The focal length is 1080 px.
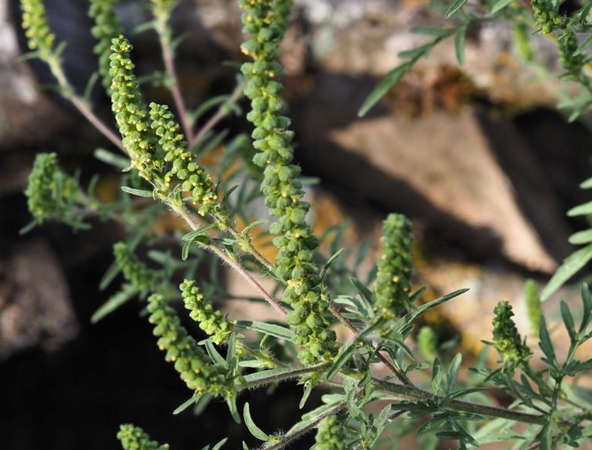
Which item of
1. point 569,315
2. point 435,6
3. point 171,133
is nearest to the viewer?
point 171,133

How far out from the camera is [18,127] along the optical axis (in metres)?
3.74

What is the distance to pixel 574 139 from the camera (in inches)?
181

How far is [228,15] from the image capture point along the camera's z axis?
160 inches

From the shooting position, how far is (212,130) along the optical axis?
4.16 metres

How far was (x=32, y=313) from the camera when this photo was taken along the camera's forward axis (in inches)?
158

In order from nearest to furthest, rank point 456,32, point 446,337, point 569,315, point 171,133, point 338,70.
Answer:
1. point 171,133
2. point 569,315
3. point 456,32
4. point 446,337
5. point 338,70

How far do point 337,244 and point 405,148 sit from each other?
1104 mm

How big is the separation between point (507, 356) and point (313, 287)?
0.40 m

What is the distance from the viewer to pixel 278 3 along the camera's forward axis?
223 cm

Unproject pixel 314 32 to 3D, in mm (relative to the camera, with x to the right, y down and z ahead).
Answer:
(72, -721, 4072)

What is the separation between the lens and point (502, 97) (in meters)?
4.05

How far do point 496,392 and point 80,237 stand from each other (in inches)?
84.6

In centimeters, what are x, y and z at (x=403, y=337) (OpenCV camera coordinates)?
(16, 17, 160)

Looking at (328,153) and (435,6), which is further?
(328,153)

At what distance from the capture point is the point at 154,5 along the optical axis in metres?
2.39

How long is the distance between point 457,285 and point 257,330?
2325mm

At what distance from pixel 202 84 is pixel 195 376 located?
109 inches

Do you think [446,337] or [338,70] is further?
[338,70]

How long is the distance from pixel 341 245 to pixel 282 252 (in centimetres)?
202

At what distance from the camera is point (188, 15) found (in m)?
4.08

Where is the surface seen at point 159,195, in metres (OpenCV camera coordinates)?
(-0.18, -0.04, 1.47)

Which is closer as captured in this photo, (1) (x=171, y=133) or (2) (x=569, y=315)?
(1) (x=171, y=133)
